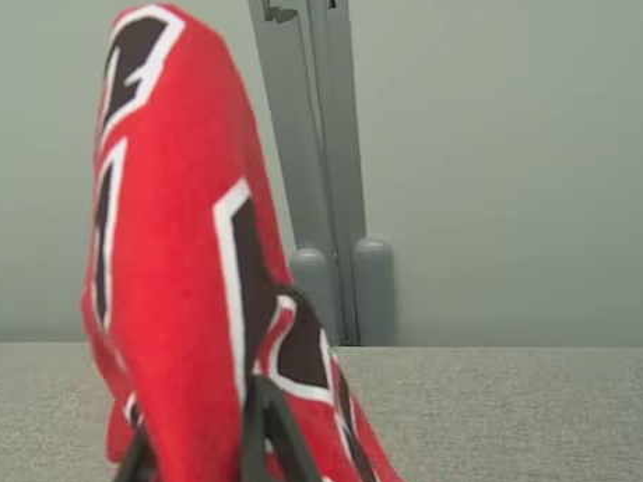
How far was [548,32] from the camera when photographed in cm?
51.0

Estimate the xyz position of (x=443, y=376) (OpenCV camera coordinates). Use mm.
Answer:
(64, 72, 372)

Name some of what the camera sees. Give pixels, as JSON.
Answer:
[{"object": "garment", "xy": [193, 331]}]

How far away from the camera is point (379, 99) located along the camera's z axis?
0.545m

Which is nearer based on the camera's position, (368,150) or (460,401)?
(460,401)

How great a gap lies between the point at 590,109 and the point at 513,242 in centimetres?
12.0

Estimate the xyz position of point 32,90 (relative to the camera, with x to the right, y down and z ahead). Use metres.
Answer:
(-0.232, -0.124, 0.547)

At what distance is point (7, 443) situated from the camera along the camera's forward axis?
0.344m

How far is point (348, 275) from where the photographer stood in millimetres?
642

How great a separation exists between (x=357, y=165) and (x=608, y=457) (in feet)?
1.037

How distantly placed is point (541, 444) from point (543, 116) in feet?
0.944

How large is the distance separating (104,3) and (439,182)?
289 millimetres

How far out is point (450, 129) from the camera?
0.555 m

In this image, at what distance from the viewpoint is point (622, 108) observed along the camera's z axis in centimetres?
53.6

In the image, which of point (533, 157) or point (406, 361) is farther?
point (533, 157)

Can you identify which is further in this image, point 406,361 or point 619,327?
point 619,327

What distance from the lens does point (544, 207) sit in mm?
585

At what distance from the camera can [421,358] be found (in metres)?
0.395
